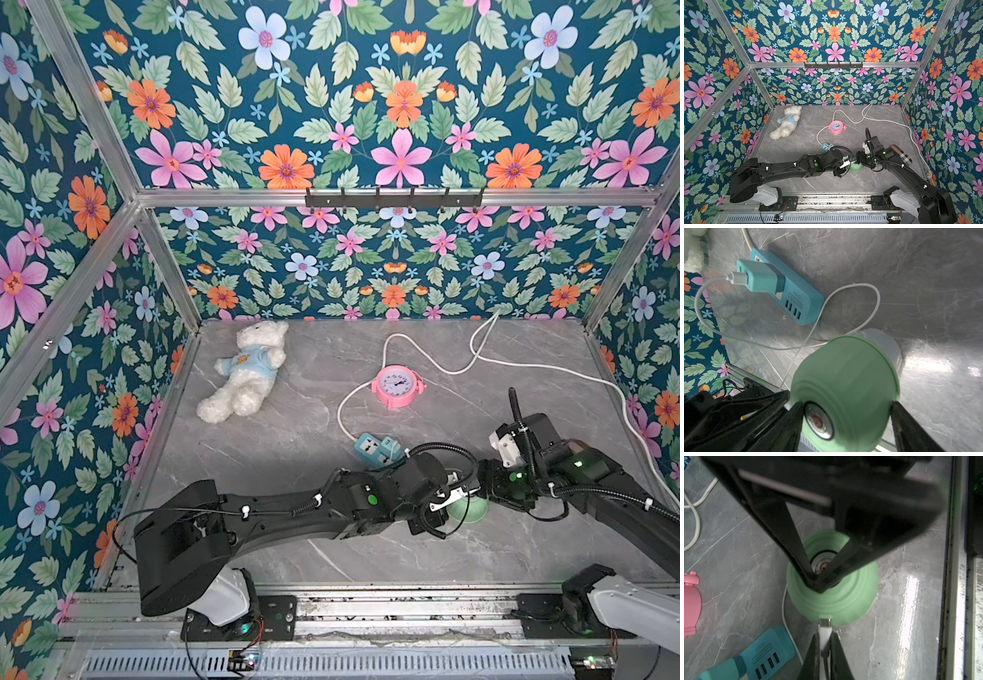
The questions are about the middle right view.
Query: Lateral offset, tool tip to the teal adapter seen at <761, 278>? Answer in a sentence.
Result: The arm's lateral step to align the jaws with the teal adapter seen at <761, 278> is 11.2 centimetres left.
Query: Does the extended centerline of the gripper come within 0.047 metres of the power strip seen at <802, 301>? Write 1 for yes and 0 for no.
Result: 0
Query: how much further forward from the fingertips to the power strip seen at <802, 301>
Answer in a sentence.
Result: Moving straight along its axis, the tool tip reaches the level of the power strip seen at <802, 301> after 12.4 centimetres.
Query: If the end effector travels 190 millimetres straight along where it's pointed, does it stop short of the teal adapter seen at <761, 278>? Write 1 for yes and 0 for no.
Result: 0
